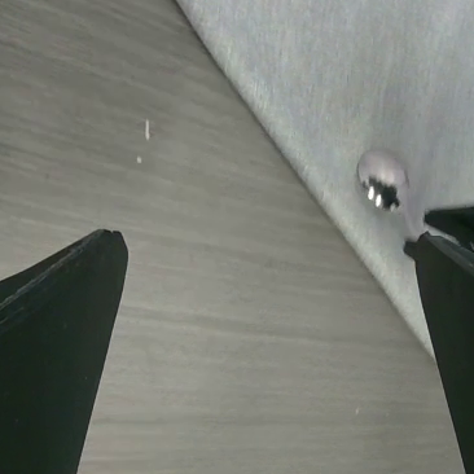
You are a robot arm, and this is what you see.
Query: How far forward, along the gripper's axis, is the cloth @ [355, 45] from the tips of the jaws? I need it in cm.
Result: 22.1cm
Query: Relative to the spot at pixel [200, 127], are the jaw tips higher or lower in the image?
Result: lower
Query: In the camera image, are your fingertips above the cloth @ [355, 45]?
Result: no
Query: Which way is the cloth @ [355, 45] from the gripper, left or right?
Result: right
